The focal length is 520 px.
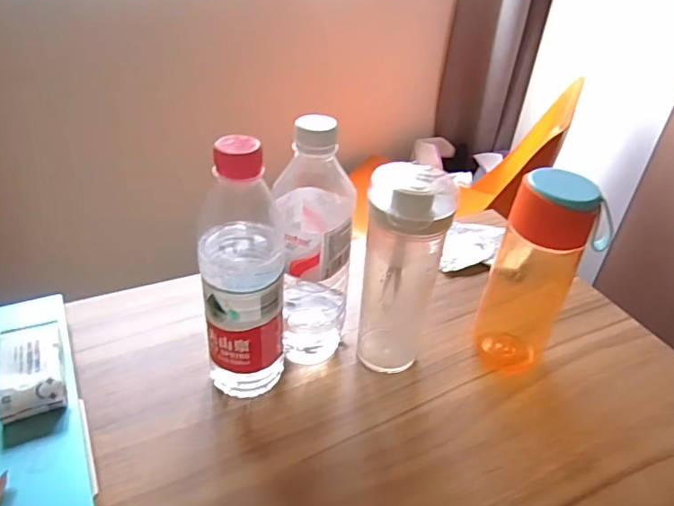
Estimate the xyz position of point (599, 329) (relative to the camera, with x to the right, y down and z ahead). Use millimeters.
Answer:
(279, 81, 541)

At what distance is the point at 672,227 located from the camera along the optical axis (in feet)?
4.03

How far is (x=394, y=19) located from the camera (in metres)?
1.52

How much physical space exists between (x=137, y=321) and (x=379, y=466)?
284 mm

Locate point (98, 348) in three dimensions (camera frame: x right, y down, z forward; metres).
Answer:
(-0.224, 0.090, 0.500)

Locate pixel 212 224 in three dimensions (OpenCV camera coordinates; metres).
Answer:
(-0.090, -0.021, 0.382)

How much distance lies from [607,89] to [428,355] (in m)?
1.18

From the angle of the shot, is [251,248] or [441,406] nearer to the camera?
[251,248]

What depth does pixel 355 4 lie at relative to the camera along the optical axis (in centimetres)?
148.2

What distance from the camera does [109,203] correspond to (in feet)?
4.38

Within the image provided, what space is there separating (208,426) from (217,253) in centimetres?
15.1

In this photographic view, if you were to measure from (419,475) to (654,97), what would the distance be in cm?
121.2

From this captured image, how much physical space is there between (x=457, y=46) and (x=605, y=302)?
1205mm

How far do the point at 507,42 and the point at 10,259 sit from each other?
1420 millimetres

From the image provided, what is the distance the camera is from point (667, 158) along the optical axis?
1218 millimetres

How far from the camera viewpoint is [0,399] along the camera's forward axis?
383 millimetres

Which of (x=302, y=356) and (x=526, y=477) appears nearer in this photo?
(x=526, y=477)

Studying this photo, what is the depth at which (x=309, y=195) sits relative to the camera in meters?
0.45

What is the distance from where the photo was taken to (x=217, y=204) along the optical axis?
371mm

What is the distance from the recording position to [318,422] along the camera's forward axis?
0.44m

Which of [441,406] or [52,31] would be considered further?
[52,31]

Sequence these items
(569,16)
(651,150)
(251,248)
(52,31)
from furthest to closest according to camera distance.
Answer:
(569,16) > (651,150) > (52,31) > (251,248)

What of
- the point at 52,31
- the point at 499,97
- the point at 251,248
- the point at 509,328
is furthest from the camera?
the point at 499,97
